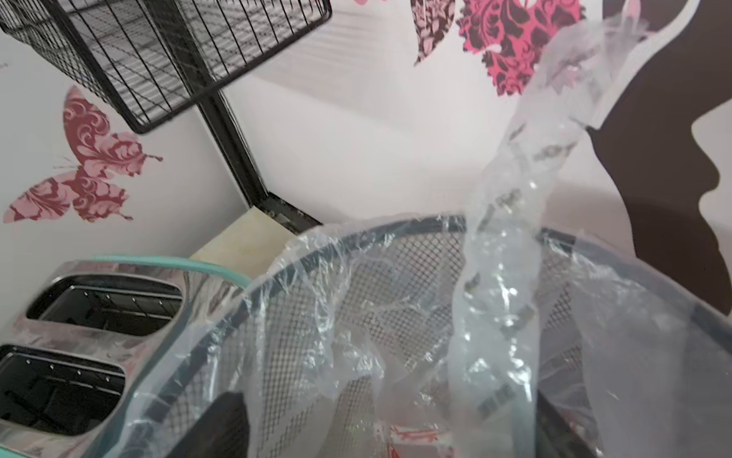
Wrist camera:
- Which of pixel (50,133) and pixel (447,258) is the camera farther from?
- pixel (50,133)
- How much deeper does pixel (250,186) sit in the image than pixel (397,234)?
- 19.5 inches
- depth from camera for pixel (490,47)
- 10.6 inches
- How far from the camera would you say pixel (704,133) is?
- 8.5 inches
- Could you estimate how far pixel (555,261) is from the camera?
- 7.4 inches
